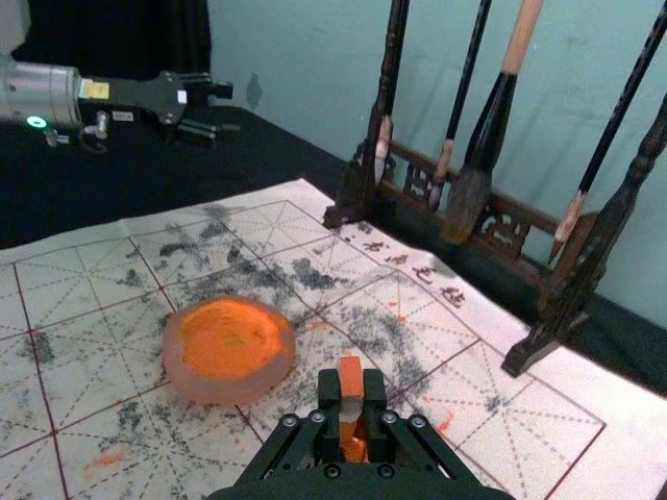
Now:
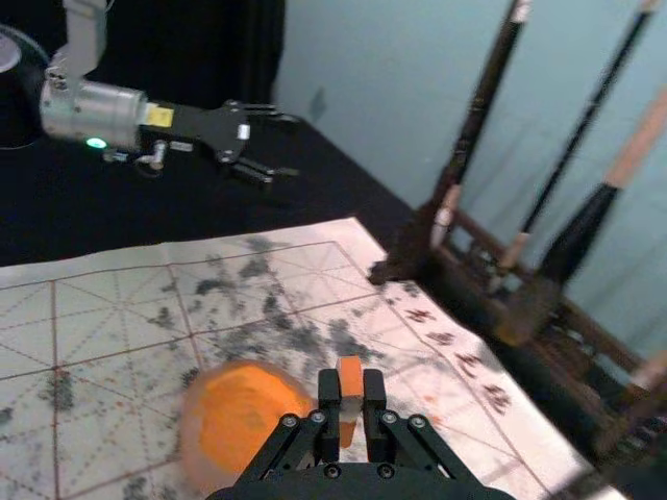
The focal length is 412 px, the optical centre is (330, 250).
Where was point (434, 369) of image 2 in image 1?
[393, 281]
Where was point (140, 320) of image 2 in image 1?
[108, 283]
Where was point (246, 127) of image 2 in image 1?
[183, 93]
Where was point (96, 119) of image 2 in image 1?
[33, 96]
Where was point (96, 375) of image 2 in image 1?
[73, 331]
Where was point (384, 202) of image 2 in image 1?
[329, 164]
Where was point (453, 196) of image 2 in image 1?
[385, 128]
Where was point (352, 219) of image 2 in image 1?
[301, 180]
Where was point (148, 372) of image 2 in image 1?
[124, 322]
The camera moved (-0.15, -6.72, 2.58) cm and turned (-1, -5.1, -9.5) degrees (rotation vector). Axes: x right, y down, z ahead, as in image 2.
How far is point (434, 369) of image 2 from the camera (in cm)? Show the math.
Match in image 1: (393, 281)
Lens distortion: small
Corrected for the turn = (393, 281) rotated by (1, 5.1, 9.5) degrees = (425, 287)
Disparity in y = 287 - 369 = -82 px
Pixels from centre = 287 - 250 = 37 px
Depth = (focal length * move down - pixels from centre * move ahead) / disparity = (412 * (-6.72) - 37 * 2.58) / (-82) = (-2768.64 - 95.46) / (-82) = -2864.1 / (-82) = 34.9 cm
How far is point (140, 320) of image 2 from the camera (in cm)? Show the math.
Match in image 1: (108, 283)
Lens distortion: small
Corrected for the turn = (108, 283) rotated by (1, 5.1, 9.5) degrees = (152, 242)
Disparity in y = 242 - 320 = -78 px
Pixels from centre = 242 - 250 = -8 px
Depth = (focal length * move down - pixels from centre * move ahead) / disparity = (412 * (-6.72) - (-8) * 2.58) / (-78) = (-2768.64 - (-20.64)) / (-78) = -2748 / (-78) = 35.2 cm
